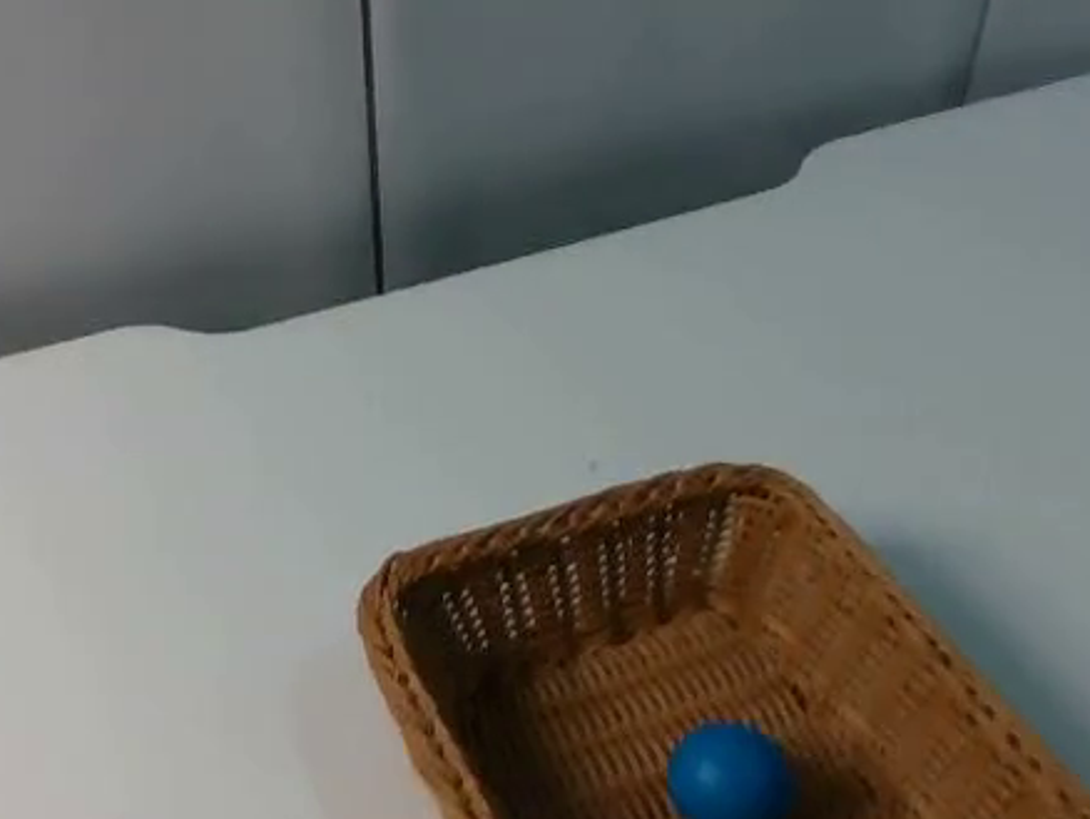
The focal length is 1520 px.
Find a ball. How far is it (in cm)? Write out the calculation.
Pixel: (727, 780)
Edges: (668, 782), (800, 782)
Apparent span = 800 - 668 = 132 px
True span ≈ 4.6 cm
Distance from the camera = focal length · true span / apparent span = 1520 · 4.6 / 132 = 53.0 cm
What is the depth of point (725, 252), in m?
0.84
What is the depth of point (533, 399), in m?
0.76
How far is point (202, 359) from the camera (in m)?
0.79
